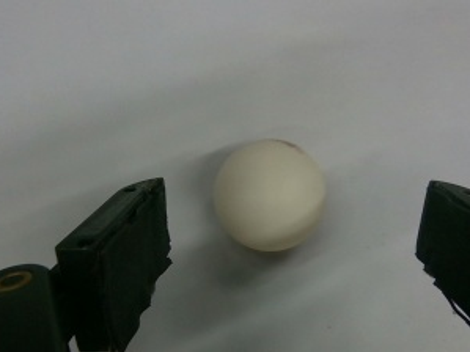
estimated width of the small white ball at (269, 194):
4 centimeters
